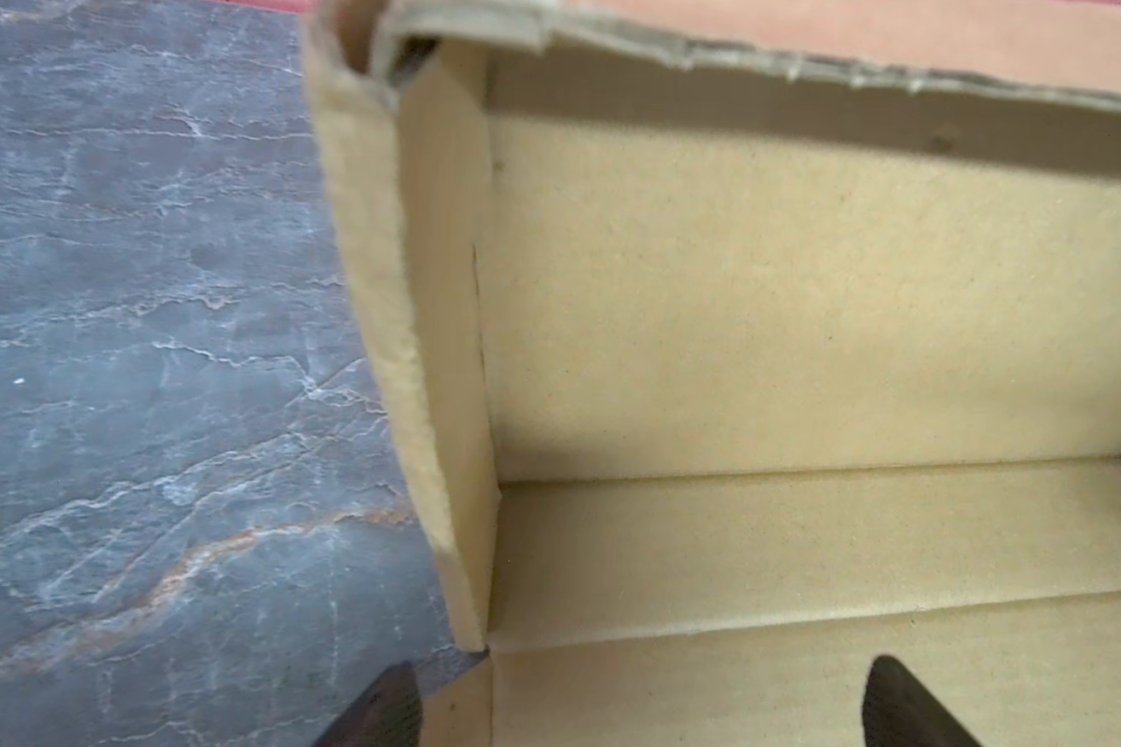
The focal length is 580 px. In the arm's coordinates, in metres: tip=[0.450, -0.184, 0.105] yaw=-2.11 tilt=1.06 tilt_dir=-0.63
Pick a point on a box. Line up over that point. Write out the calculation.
Box: pixel (814, 255)
Going straight down, the gripper lands at: (585, 730)
Error right in the picture ≈ 0.041 m
Error up in the picture ≈ 0.087 m
Picture right, in the arm's axes = (cos(yaw), sin(yaw)) = (cos(-2.11), sin(-2.11)) = (-0.513, -0.858)
Picture up, in the arm's axes = (-sin(yaw), cos(yaw)) = (0.858, -0.513)
Move = error right × picture right + error up × picture up = 0.041 × (-0.513, -0.858) + 0.087 × (0.858, -0.513) = (0.054, -0.080) m
Goal = tip + move = (0.450, -0.184) + (0.054, -0.080) = (0.504, -0.264) m
Distance to move = √(0.054² + (-0.080)²) = 0.097 m
Already lined up (within 0.02 m)? 0.097 ≥ 0.02, so no
